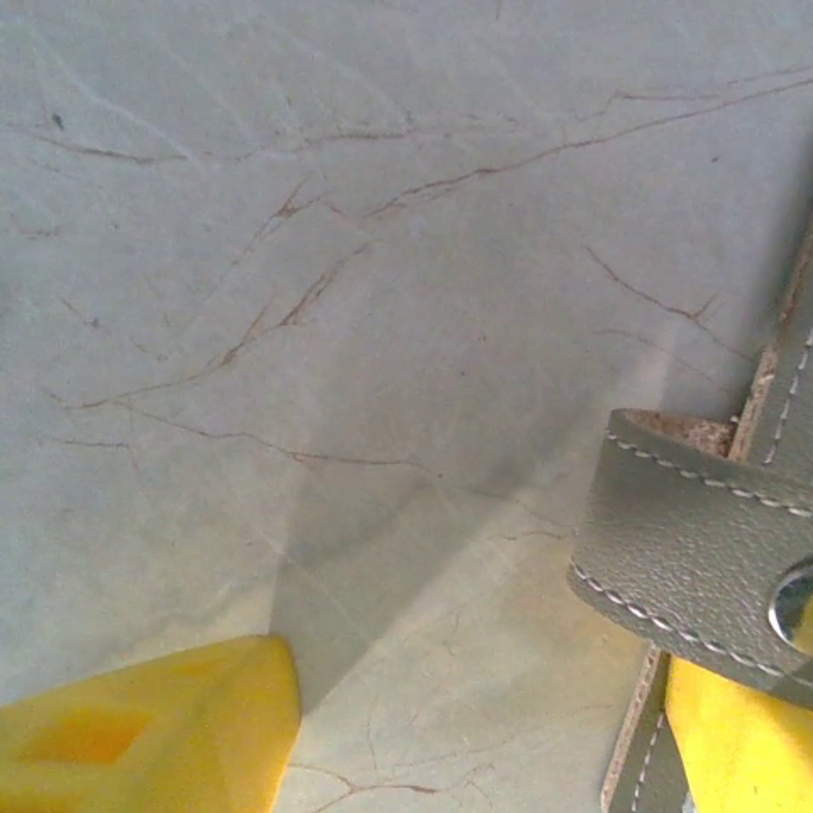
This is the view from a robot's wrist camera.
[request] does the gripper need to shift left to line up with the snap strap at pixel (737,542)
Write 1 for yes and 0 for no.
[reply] 0
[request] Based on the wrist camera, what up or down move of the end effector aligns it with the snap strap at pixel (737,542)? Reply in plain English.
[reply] Roughly 3.2 centimetres up.
